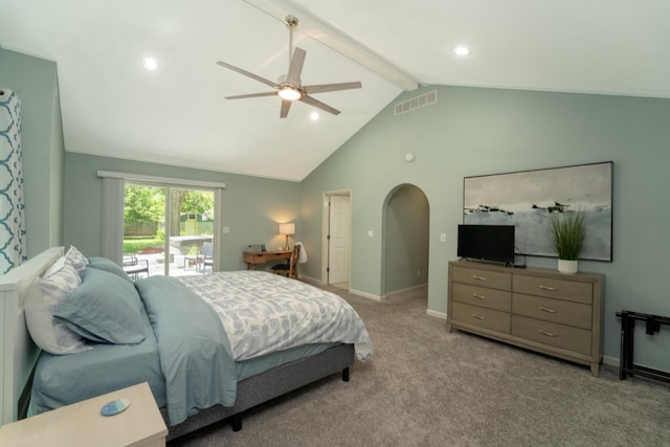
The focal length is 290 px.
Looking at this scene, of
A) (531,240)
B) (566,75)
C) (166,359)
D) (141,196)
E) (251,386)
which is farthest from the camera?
(141,196)

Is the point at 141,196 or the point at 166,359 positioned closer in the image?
the point at 166,359

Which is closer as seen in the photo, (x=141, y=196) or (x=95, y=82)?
(x=95, y=82)

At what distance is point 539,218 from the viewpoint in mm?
3250

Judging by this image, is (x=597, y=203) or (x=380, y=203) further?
(x=380, y=203)

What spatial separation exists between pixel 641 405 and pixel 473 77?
11.1 feet

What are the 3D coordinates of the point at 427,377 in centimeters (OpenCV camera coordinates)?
(82, 136, 255)

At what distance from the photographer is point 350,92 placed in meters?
4.37

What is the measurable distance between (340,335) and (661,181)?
3160 millimetres

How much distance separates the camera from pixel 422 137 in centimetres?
439

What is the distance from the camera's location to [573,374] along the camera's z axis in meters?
2.62

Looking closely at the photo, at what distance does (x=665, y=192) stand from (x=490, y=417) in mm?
2524

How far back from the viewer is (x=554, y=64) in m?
2.49

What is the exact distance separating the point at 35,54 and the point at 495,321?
5.48 metres

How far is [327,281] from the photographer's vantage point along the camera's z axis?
6.21 meters

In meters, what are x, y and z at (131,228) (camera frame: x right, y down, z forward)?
(-3.47, 0.09, 4.89)

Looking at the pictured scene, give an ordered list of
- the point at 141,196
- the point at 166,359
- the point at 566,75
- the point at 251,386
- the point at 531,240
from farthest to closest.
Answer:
the point at 141,196
the point at 531,240
the point at 566,75
the point at 251,386
the point at 166,359

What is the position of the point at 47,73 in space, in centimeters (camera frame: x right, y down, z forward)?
(-292, -152, 292)

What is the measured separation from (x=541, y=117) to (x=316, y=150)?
370 cm

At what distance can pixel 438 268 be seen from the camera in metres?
4.22

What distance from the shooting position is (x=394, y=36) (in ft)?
9.13

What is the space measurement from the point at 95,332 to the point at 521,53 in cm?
365

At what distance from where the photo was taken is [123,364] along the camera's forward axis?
1488mm
